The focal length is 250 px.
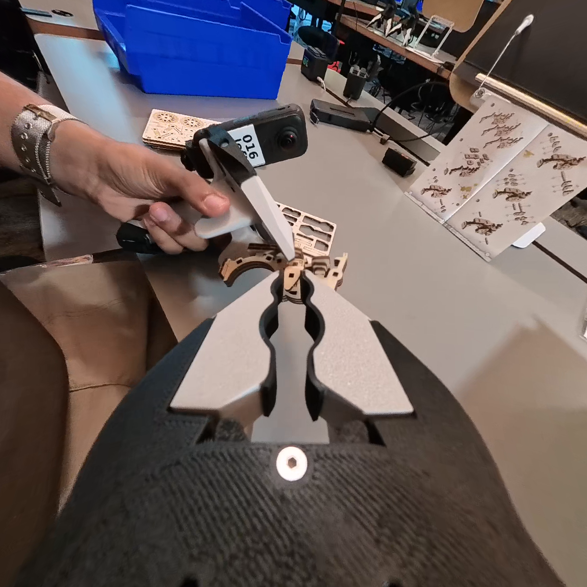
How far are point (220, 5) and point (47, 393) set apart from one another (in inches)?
30.22

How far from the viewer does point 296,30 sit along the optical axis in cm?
255.6

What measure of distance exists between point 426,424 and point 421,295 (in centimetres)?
26.8

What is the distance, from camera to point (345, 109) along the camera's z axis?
0.552 m

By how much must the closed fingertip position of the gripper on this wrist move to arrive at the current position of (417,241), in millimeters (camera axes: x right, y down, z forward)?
(182, -63, 210)

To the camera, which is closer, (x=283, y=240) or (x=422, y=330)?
(x=283, y=240)

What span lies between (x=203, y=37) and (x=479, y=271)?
55.8cm

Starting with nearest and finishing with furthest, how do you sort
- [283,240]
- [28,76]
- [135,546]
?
[135,546] < [283,240] < [28,76]

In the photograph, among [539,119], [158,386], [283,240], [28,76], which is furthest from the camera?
[28,76]

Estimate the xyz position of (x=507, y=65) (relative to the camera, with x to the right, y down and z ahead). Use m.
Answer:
(0.306, -0.327, 0.353)

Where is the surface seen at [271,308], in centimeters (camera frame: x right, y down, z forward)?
(-0.9, 0.6, 10.1)

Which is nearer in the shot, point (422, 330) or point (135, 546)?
point (135, 546)

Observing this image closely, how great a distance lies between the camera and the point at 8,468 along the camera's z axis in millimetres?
151

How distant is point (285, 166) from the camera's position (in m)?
0.391

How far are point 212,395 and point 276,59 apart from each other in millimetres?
628

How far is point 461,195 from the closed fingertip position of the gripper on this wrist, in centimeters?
38.0

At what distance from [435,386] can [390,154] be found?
20.24 inches

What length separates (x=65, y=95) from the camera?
35.7cm

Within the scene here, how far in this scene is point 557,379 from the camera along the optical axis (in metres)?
0.270

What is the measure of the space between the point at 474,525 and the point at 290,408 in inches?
6.26

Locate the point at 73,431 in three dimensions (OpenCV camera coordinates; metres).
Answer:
(-0.179, 0.112, 0.200)

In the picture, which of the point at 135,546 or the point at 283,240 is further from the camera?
the point at 283,240

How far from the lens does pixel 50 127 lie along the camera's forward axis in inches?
7.36

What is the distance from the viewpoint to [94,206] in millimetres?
735

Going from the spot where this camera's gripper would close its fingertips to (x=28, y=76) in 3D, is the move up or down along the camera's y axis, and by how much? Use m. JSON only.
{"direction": "up", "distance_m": 0.468}

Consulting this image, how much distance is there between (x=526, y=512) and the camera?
186 millimetres

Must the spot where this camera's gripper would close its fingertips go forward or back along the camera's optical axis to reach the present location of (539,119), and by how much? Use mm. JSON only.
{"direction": "forward", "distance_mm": 175}
